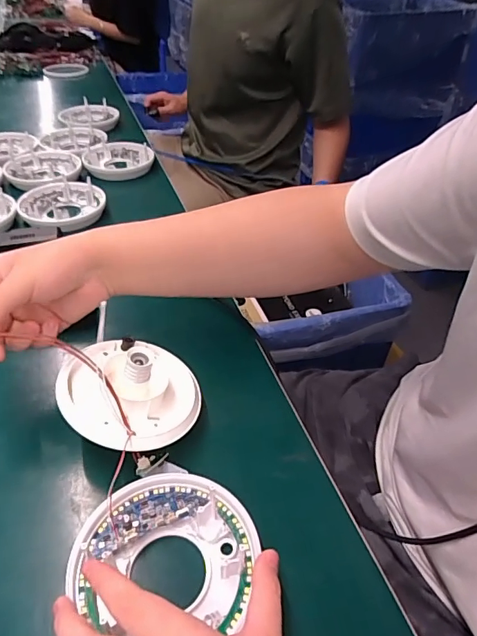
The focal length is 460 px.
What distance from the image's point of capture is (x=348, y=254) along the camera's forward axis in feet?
1.41

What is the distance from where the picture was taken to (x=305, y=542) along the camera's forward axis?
35.7cm

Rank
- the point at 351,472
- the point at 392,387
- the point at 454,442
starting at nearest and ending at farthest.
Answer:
the point at 454,442
the point at 351,472
the point at 392,387

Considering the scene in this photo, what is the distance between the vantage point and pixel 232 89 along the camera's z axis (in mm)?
1010

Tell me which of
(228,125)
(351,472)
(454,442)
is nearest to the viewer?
(454,442)

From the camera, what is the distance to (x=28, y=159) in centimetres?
84.5

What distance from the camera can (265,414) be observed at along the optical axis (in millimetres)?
454

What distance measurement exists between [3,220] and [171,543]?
53.2 cm

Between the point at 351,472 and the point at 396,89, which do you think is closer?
the point at 351,472

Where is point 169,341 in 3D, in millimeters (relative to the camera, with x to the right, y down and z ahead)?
(-80, 27, 523)

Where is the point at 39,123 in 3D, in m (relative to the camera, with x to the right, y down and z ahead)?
(-0.452, -0.441, 1.035)

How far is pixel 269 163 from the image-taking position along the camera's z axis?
110.4 cm

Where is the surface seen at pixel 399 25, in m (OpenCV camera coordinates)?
(0.577, -1.051, 1.640)

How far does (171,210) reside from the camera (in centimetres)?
82.8

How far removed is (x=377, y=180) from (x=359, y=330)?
1.410ft

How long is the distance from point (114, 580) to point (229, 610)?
0.283 ft

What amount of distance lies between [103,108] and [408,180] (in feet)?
2.93

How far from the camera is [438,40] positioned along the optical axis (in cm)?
169.4

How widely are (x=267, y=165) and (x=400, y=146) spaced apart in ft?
3.58

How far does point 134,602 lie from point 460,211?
1.086 ft

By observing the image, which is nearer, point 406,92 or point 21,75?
point 21,75

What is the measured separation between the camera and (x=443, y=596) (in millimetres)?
426

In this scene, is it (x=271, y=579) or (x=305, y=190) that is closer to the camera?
(x=271, y=579)
